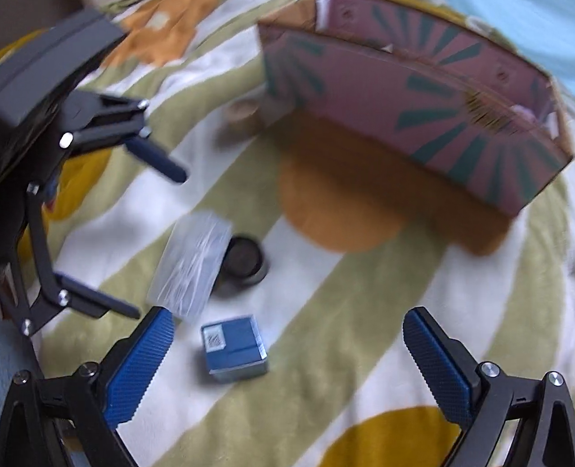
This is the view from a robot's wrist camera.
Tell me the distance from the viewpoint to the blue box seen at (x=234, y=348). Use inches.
approx. 6.5 in

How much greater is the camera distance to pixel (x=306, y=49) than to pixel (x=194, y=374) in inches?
approx. 1.3 in

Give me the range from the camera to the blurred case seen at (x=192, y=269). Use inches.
approx. 7.8 in

